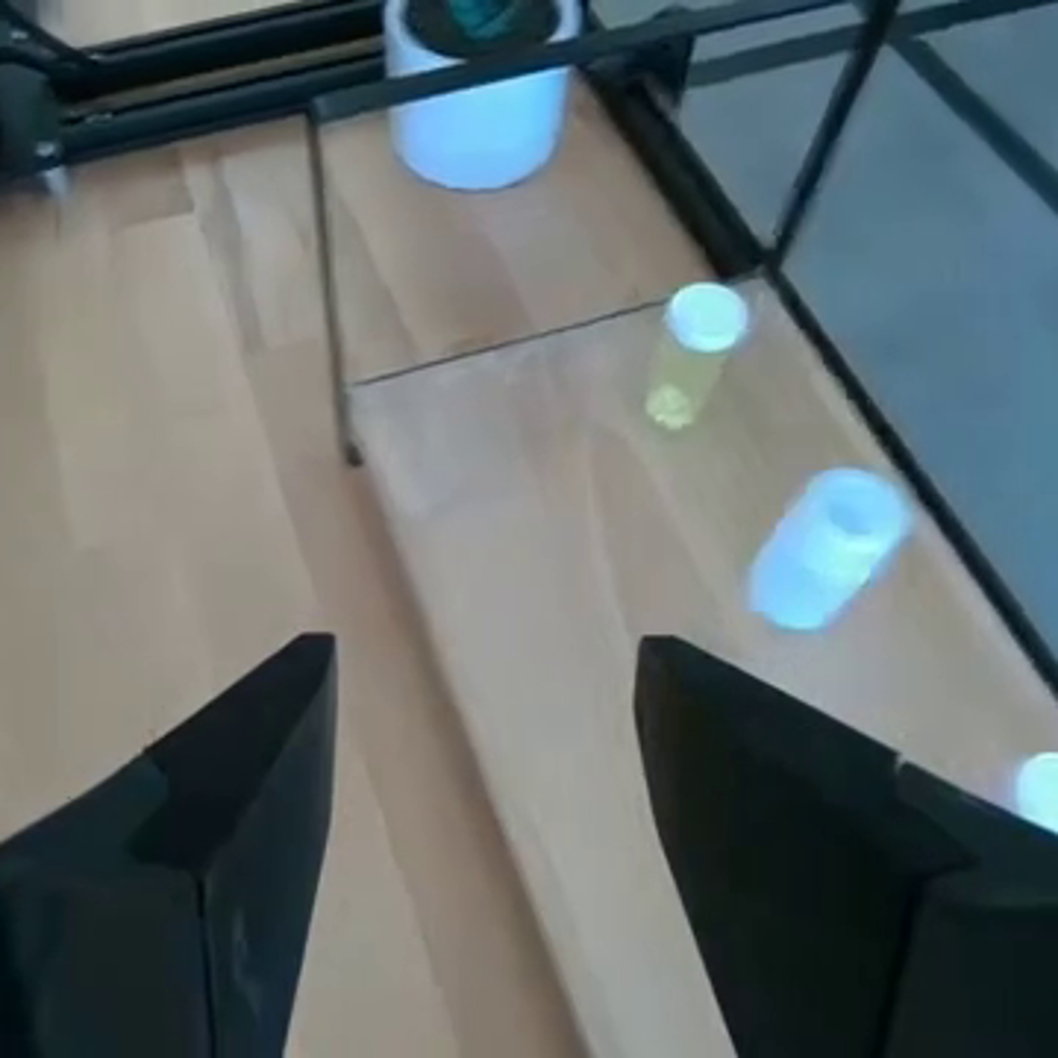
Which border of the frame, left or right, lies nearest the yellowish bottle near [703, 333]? Right.
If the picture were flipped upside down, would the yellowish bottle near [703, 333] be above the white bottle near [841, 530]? No.
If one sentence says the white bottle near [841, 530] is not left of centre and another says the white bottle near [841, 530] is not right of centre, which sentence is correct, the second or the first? The first.
